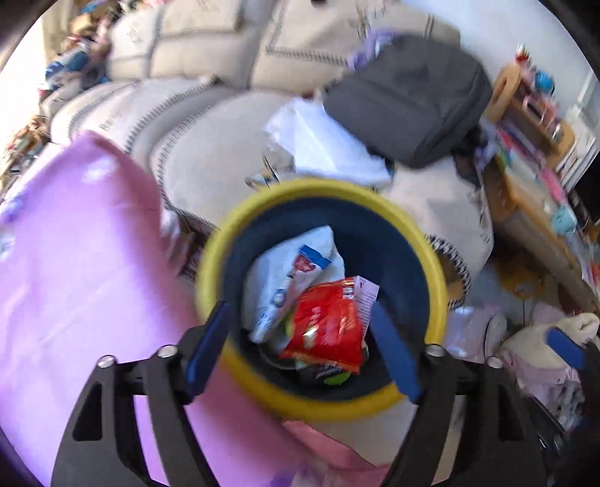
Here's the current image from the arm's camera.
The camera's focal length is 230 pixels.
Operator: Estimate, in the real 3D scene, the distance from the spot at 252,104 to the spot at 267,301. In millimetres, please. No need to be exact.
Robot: 700 mm
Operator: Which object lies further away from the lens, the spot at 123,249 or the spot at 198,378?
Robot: The spot at 123,249
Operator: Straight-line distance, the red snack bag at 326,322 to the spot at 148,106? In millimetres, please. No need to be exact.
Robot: 936 mm
